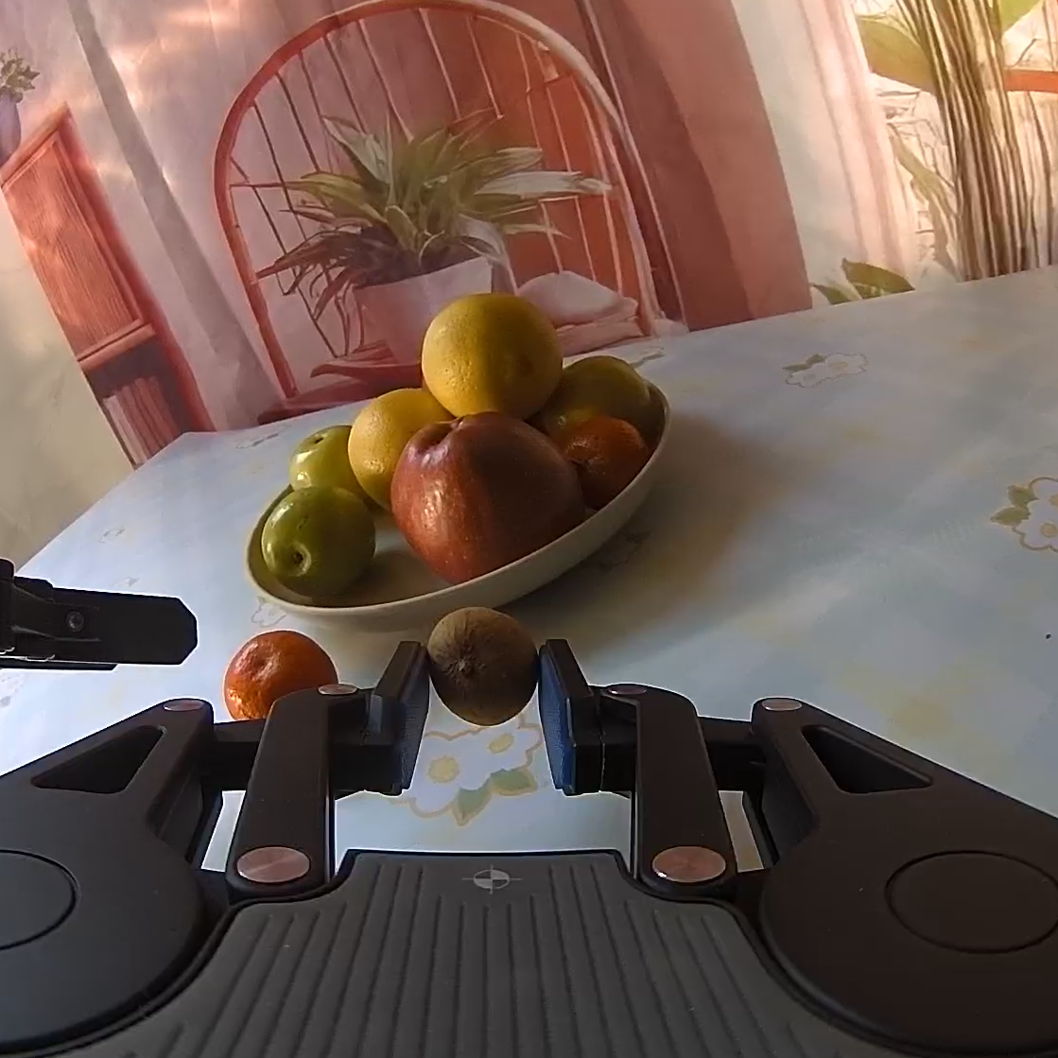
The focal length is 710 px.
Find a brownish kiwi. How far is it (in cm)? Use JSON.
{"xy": [483, 665], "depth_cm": 12.9}
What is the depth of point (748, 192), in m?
0.495
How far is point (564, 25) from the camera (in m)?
0.454
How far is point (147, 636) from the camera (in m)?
0.168
